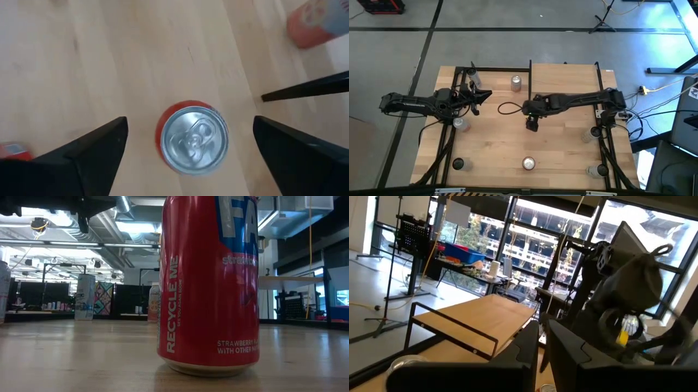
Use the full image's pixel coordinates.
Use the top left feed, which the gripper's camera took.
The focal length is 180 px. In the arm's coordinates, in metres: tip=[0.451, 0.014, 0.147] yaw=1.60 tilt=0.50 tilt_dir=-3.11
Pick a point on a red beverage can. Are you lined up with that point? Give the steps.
Red beverage can: at (195, 138)
Where the gripper would land: (188, 127)
Gap right in the image ≈ 0.006 m
Gap up in the image ≈ -0.008 m
Image right, in the arm's axes = (cos(yaw), sin(yaw)) = (cos(1.60), sin(1.60)) = (-0.029, 1.000)
Image up, in the arm's axes = (-sin(yaw), cos(yaw)) = (-1.000, -0.029)
Move = gap right × image right + gap up × image up = 0.006 × (-0.029, 1.000) + (-0.008) × (-1.000, -0.029) = (0.008, 0.006) m
New position = tip + move = (0.451, 0.014) + (0.008, 0.006) = (0.459, 0.020) m
Distance to move = √(0.008² + 0.006²) = 0.010 m
Lined up (within 0.02 m)? 0.010 < 0.02, so yes
